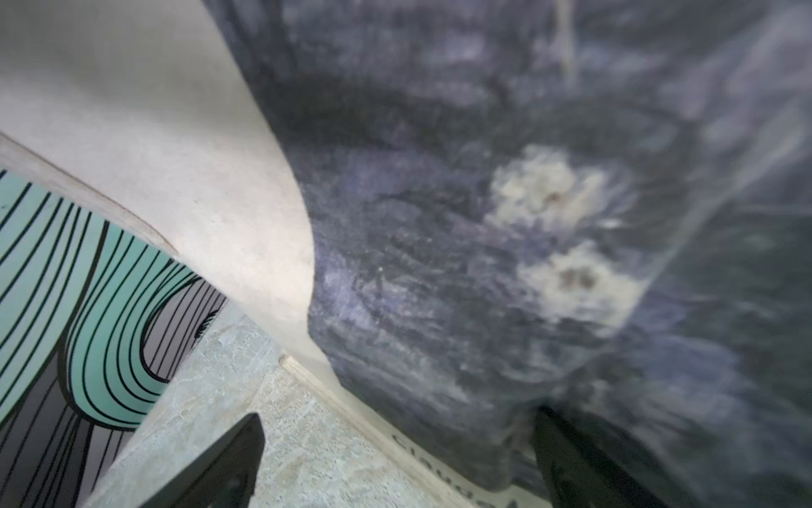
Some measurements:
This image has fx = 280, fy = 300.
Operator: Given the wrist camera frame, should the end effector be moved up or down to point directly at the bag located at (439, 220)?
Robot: up
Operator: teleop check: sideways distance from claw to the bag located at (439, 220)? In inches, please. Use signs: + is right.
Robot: 0.4
